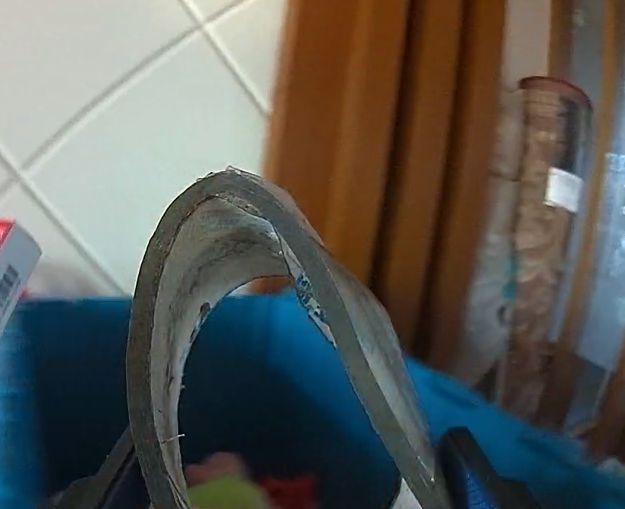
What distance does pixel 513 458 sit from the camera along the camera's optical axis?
341mm

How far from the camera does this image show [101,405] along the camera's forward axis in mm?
551

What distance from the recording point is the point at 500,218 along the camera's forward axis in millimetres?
1047

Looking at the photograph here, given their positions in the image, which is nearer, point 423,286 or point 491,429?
point 491,429

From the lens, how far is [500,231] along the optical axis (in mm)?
1050

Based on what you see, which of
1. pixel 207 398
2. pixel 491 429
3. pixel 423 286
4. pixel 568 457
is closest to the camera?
pixel 568 457

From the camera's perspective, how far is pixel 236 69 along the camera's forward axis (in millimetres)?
819

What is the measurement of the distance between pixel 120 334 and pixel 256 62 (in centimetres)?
55.4

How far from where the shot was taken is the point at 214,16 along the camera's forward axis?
30.53 inches

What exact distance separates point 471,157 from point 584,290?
1.944ft

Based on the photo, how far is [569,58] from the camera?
1.238 metres

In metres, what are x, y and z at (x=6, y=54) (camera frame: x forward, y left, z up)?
(0.618, 0.505, 0.352)

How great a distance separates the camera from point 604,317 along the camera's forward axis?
1.142 meters

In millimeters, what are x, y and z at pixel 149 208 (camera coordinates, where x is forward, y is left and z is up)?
(800, 287, 86)

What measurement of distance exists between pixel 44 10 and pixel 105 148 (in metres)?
0.283

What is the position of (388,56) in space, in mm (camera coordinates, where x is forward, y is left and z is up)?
(788, -136, 358)

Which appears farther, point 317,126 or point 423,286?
point 423,286

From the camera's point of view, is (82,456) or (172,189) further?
(172,189)

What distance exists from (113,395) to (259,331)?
0.227 meters

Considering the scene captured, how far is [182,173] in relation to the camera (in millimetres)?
816

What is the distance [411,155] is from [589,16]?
93.9cm

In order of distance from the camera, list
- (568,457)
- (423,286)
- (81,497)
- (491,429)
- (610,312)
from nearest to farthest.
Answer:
1. (81,497)
2. (568,457)
3. (491,429)
4. (423,286)
5. (610,312)

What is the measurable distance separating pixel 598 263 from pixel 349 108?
0.875 m
